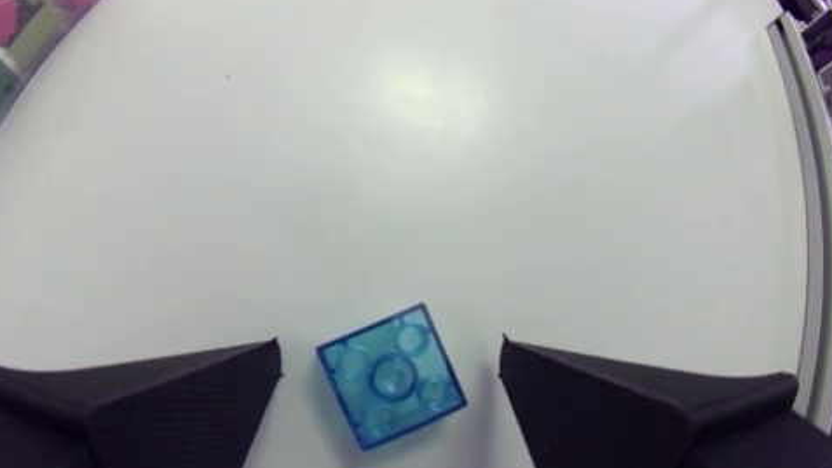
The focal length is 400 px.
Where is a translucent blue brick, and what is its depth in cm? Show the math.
Position in the image: (391, 378)
Opposite edges: (338, 401), (445, 354)
Size in pixels = sqrt((445 - 338)^2 + (401 - 354)^2) = 117 px
True size: about 3.1 cm
Depth = focal length * true size / size in pixels = 400 * 3.1 / 117 = 10.6 cm
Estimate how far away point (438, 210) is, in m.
0.130
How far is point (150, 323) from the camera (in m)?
0.112
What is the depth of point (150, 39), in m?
0.135
